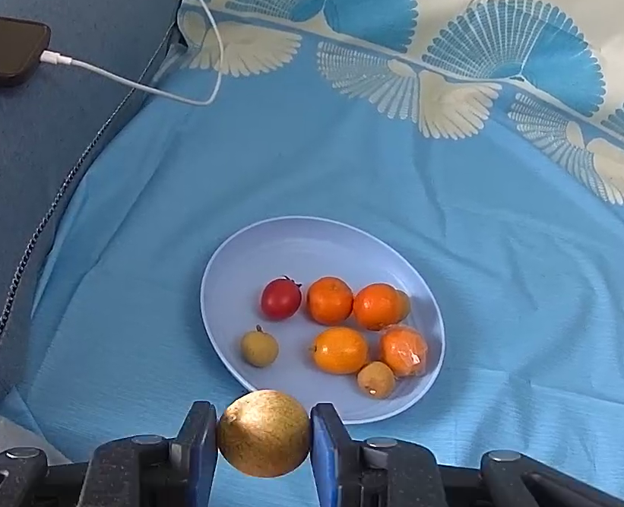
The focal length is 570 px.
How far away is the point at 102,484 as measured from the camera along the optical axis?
79mm

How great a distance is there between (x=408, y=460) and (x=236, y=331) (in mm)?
327

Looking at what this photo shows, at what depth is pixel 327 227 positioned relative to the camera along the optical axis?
0.496m

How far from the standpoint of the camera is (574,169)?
71.2 centimetres

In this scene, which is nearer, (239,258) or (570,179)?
(239,258)

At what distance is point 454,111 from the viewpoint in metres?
0.718

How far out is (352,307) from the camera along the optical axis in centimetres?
44.0

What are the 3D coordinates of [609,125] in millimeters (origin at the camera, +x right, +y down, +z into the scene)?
(445, -193, 748)

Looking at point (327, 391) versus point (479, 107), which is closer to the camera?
point (327, 391)

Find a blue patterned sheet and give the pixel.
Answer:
(547, 258)

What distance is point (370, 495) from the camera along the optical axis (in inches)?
3.86

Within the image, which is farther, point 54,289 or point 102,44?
point 102,44

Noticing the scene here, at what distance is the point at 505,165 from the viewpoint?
67.6 cm

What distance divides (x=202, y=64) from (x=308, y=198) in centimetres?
26.1

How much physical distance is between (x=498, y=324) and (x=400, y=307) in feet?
0.392

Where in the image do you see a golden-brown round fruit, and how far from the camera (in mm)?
(263, 435), 126 mm

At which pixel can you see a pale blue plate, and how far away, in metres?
(236,266), 0.449 metres

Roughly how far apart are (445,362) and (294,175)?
23.7 centimetres

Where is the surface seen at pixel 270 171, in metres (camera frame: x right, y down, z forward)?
(-0.040, -0.082, 0.559)

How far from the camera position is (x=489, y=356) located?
0.466m
